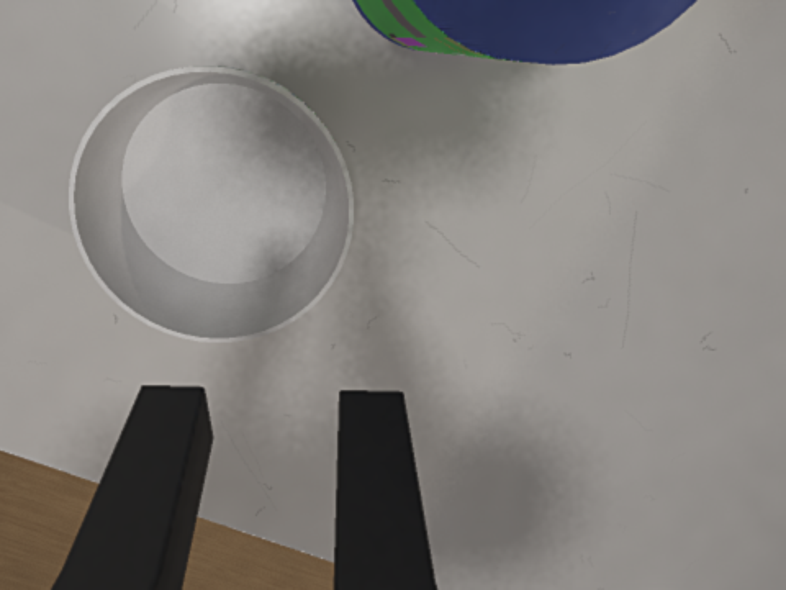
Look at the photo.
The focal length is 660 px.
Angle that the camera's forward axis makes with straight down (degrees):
23 deg
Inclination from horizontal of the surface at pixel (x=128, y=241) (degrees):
75 deg
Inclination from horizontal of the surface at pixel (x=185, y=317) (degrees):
86 deg
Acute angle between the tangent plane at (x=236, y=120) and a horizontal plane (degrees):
0 deg
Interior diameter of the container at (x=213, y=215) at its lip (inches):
4 in
